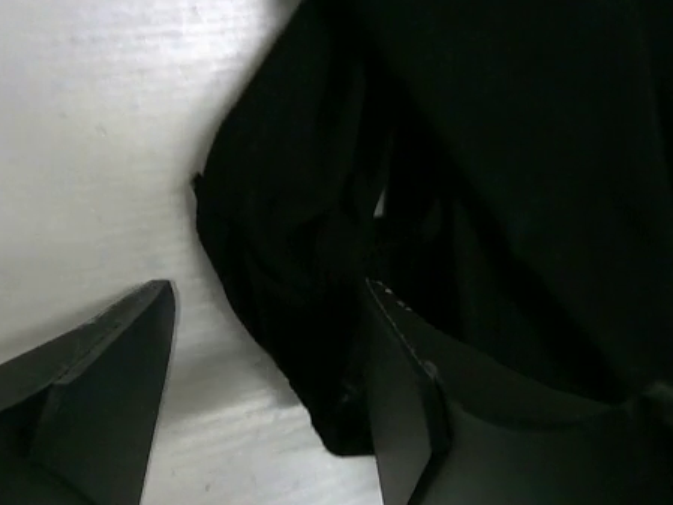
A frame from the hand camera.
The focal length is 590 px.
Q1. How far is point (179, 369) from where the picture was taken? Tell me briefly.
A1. 15.7 centimeters.

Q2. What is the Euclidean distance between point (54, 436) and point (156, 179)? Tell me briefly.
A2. Estimated: 8.6 centimeters.

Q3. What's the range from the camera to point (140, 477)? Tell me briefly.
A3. About 11.6 centimeters from the camera.

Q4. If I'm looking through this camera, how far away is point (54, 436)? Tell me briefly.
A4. The camera is 7.4 centimeters from point (54, 436).

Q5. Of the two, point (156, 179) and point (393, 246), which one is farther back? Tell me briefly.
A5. Point (393, 246) is more distant.

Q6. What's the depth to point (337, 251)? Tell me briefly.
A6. 16.6 centimeters from the camera.

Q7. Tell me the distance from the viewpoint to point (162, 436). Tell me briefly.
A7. 15.7 centimeters from the camera.

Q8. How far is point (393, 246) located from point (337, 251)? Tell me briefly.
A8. 1.9 centimeters

